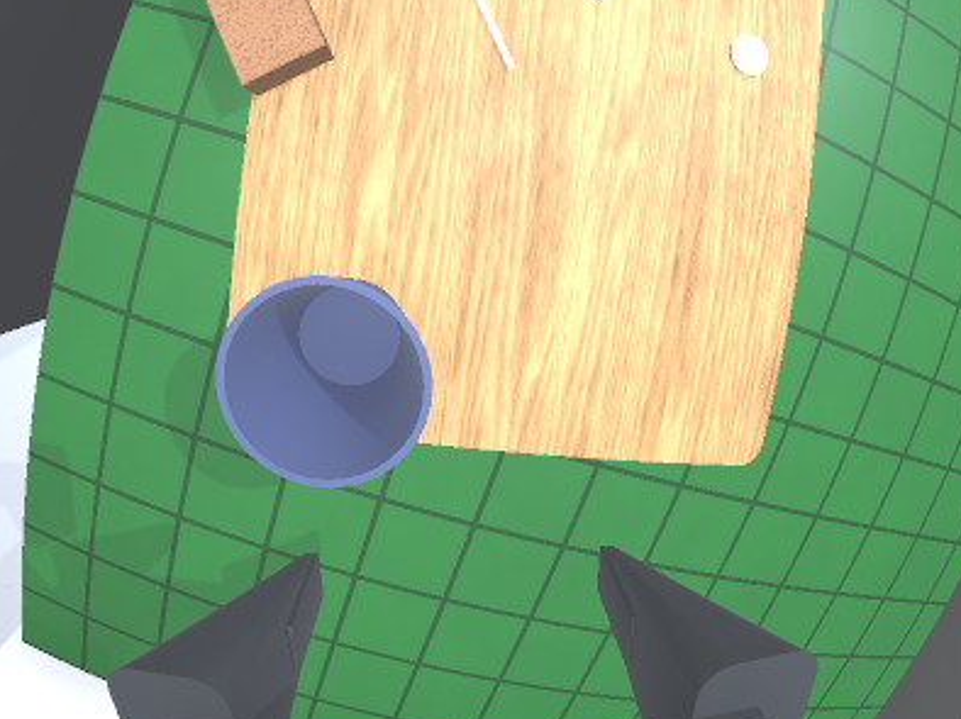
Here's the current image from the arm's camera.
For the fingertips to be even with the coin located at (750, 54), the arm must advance 15.8 centimetres.
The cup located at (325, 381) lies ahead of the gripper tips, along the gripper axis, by 14.7 centimetres.
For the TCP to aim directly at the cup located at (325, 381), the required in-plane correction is 5.9 centimetres left and 0.7 centimetres up.
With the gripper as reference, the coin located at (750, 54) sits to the right.
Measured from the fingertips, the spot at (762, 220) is 23.5 centimetres away.
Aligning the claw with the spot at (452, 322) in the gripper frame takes 0.1 centimetres left and 3.3 centimetres up.
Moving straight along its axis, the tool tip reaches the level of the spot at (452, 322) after 15.5 centimetres.
